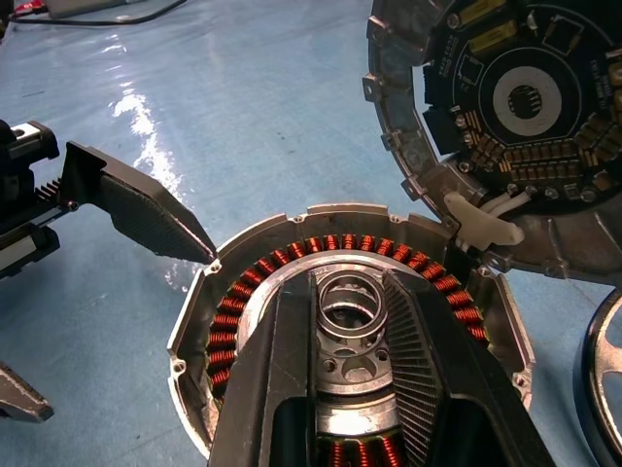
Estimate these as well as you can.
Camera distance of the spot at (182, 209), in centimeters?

about 13.6 cm

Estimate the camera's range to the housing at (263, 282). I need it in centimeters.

about 12.4 cm

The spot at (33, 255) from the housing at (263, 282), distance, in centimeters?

about 10.2 cm

